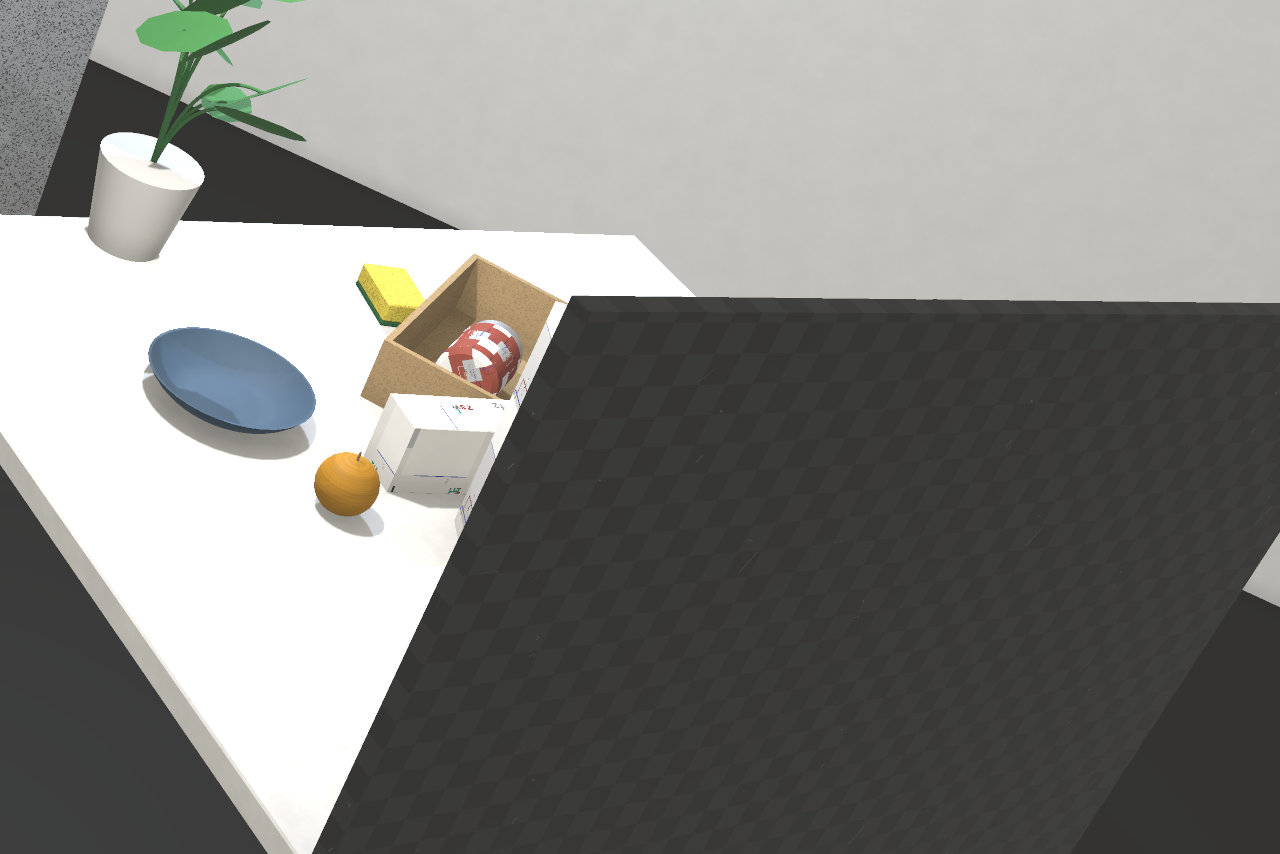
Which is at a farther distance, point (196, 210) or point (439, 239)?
point (196, 210)

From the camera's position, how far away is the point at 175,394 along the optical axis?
8.336 feet

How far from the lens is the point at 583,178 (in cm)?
517.7

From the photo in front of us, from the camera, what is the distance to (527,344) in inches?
118.45

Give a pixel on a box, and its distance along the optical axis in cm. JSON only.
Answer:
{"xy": [432, 442], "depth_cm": 260.3}

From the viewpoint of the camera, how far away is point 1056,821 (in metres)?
2.85

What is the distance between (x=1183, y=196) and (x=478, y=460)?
271.4cm

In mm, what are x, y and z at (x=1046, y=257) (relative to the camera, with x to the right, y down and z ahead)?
(819, -341, 5111)

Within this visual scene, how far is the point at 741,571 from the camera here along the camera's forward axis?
2134mm

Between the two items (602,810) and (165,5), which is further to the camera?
(165,5)

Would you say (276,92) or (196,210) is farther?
(276,92)

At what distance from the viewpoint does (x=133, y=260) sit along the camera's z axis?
279.7 centimetres

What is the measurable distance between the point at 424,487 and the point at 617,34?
2.54 meters

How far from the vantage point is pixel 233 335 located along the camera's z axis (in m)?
2.69

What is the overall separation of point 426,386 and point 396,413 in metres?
0.13

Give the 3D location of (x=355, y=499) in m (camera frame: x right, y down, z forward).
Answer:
(-0.282, 0.072, 2.512)

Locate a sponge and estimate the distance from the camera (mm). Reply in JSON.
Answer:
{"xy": [389, 293], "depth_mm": 2917}

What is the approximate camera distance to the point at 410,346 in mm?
2854

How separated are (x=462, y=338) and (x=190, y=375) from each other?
1.070ft
